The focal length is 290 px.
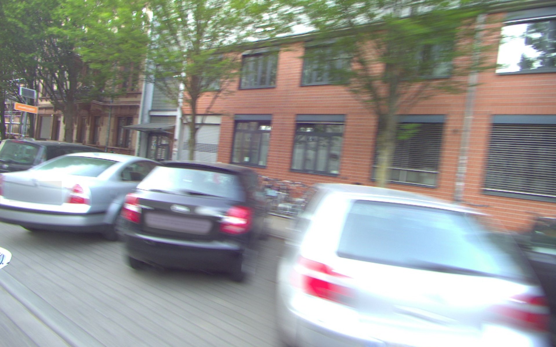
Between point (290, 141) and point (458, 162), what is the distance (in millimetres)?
6617

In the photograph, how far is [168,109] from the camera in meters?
18.1

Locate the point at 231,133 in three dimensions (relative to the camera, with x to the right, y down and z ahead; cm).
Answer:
(-249, -239, 1495)

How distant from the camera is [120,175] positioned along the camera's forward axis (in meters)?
5.04

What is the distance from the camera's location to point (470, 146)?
9.56m

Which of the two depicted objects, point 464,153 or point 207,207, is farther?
point 464,153

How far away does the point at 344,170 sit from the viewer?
38.6ft

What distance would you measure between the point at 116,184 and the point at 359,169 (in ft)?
29.3

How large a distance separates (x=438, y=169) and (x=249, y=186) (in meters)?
8.56

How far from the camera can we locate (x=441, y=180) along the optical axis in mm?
9964

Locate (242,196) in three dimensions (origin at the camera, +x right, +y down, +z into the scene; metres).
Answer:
(-0.46, 0.19, 3.54)

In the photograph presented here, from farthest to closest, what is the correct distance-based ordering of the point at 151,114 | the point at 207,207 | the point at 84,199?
the point at 151,114 → the point at 84,199 → the point at 207,207

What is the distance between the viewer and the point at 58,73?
14.1 meters

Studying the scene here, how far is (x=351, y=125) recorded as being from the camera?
1167cm

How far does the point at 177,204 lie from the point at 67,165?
2.91 m

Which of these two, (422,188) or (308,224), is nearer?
(308,224)

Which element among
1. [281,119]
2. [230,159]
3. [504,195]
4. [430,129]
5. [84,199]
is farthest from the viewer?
[230,159]

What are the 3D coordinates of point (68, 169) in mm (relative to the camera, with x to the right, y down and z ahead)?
(-3379, -185, 4590)

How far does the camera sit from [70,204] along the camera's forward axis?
411 centimetres

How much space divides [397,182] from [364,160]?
1.47m

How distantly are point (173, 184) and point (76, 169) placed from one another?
7.49ft

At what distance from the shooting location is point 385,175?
761cm
